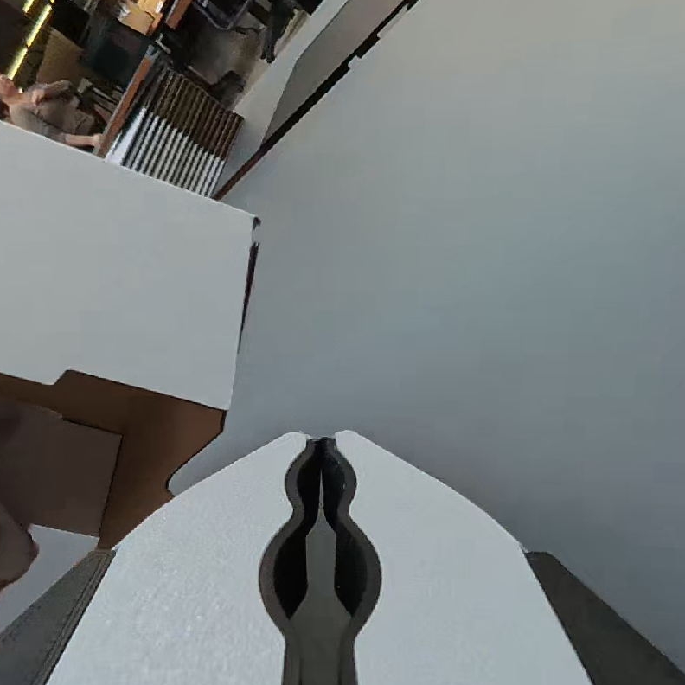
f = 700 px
**In three-dimensional space, how far apart are the spot at [530, 52] and the spot at [231, 458]? In cm, please. Answer in JSON.**
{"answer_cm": 20.0}

**Which of the spot at [530, 52] and the spot at [528, 576] is at the front, depth-wise? Answer in JSON.**
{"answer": "spot at [528, 576]"}

**Tell me the distance from the camera to the spot at [92, 590]. In cm, please. Answer in JSON.**
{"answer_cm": 8.3}

**Which sits in front relative to the camera, the spot at [272, 572] or the spot at [659, 3]? Answer in JSON.**
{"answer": "spot at [272, 572]"}

**What depth would a depth sensor at the camera report for the spot at [231, 458]? In cm, please. Answer in JSON.**
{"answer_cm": 31.8}

